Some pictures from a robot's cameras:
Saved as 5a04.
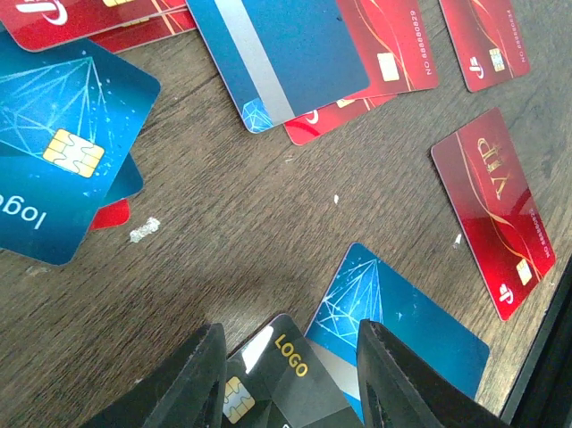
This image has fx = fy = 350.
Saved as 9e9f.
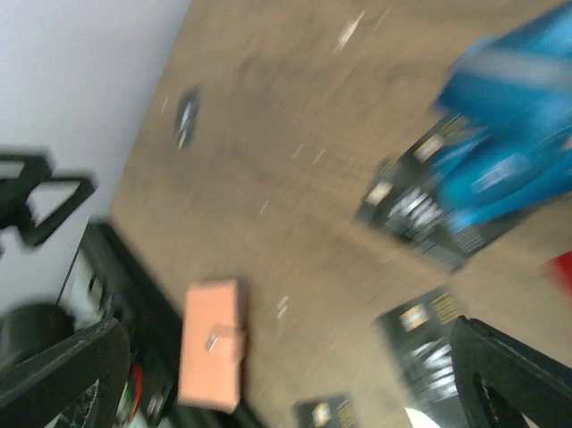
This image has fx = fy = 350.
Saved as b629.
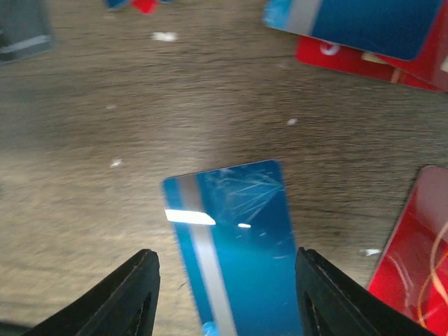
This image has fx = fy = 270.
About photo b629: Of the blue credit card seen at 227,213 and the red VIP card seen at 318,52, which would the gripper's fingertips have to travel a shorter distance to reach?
blue credit card
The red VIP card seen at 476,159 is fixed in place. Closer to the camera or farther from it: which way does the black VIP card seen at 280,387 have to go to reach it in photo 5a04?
farther
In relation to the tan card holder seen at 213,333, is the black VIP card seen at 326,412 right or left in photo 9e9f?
right
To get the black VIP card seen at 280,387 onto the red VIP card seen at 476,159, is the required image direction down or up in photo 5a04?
up
